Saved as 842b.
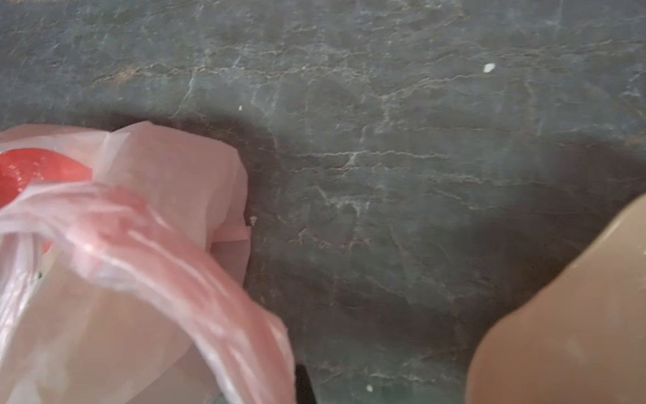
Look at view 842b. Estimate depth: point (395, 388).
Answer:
approx. 219 mm
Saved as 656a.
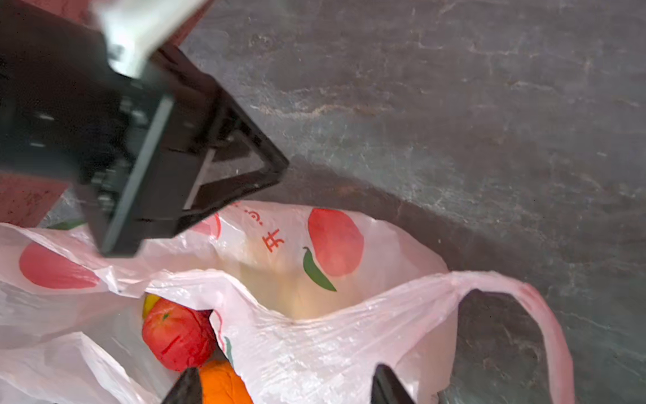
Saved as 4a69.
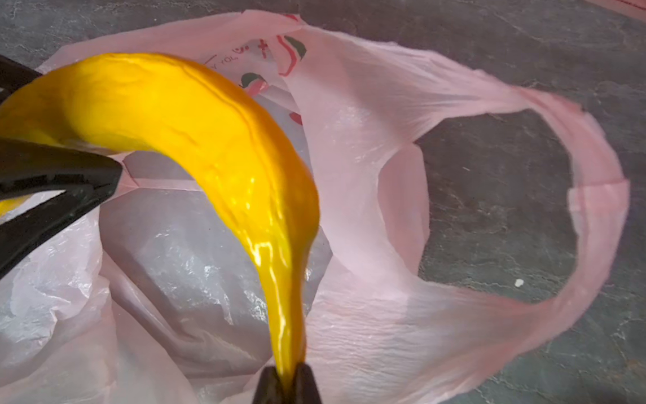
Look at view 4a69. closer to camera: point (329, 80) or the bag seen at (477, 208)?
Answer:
point (329, 80)
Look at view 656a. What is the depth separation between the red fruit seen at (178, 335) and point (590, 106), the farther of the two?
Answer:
approx. 54 mm
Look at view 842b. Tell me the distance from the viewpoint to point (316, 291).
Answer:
approx. 234 mm
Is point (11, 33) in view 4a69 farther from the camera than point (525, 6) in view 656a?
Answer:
no
